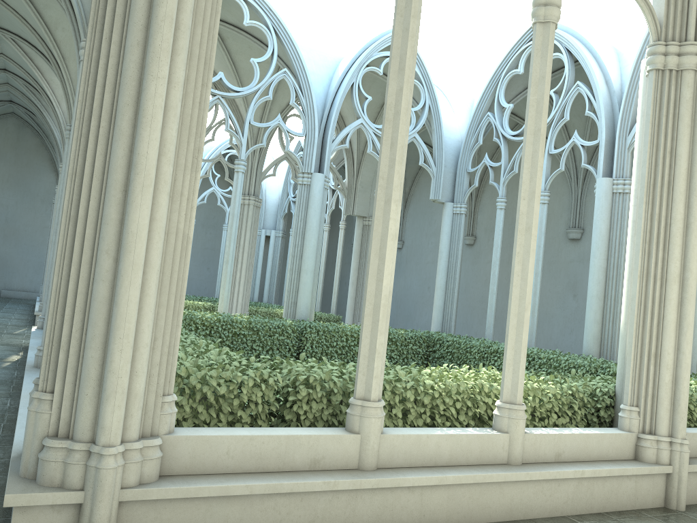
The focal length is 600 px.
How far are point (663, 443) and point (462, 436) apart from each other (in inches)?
80.2

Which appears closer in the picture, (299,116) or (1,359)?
(1,359)

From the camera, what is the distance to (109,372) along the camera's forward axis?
3094mm

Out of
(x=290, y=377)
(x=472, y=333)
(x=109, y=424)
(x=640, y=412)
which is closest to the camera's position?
(x=109, y=424)

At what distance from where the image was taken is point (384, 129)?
13.7 ft

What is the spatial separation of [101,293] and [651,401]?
4.58 metres

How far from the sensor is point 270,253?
25.8 meters

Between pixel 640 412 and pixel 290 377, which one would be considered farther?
pixel 640 412

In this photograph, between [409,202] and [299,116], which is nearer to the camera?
[299,116]

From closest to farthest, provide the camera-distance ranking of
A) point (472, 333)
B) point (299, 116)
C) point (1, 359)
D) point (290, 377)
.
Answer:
point (290, 377) → point (1, 359) → point (299, 116) → point (472, 333)

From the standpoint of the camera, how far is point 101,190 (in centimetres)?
325

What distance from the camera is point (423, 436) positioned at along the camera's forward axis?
4214 mm

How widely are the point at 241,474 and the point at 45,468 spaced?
1.07 metres

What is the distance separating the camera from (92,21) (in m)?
3.33

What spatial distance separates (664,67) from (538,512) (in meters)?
4.00

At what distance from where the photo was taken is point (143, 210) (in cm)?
317

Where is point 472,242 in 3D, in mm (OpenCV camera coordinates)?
(4230, -664, 20670)

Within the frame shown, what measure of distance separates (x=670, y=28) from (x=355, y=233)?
13.7 meters

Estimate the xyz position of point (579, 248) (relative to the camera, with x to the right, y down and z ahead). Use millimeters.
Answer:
(6351, -365, 16588)

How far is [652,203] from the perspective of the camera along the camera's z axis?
5385 millimetres

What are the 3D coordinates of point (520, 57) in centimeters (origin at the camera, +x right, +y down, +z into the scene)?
(385, -457, 1354)

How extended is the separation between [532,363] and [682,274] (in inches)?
212

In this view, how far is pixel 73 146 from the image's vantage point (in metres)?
3.28
